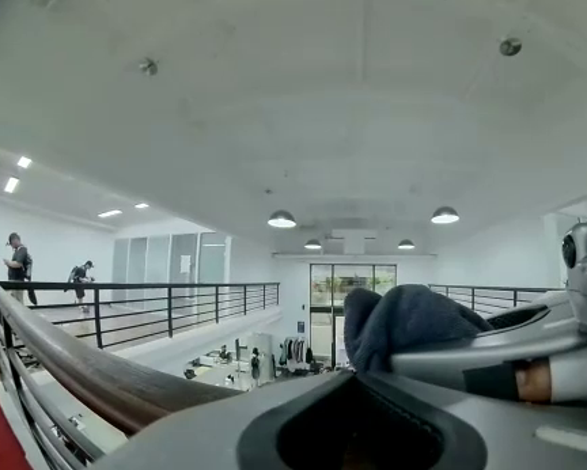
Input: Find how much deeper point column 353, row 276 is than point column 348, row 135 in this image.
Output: 13.8 feet
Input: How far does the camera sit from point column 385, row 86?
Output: 7.6 feet
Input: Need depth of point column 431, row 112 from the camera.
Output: 8.0 feet
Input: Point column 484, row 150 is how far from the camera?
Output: 8.5 feet
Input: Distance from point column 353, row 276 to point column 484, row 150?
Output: 19.6 feet
